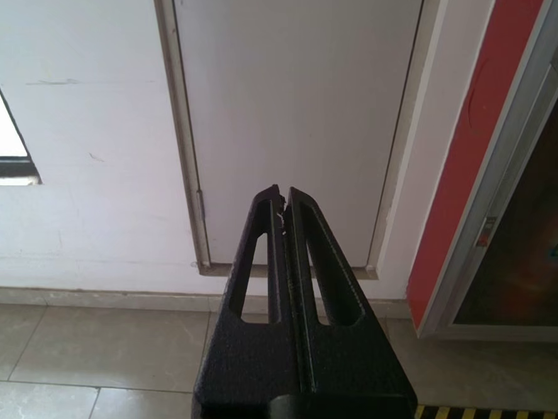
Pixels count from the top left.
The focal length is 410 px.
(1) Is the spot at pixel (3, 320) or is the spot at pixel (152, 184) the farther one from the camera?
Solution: spot at pixel (3, 320)
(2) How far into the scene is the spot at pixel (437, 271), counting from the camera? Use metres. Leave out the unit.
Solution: 1.07
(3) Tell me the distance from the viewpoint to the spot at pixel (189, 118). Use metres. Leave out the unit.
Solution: 1.02
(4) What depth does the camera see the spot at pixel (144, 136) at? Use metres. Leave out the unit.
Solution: 1.02
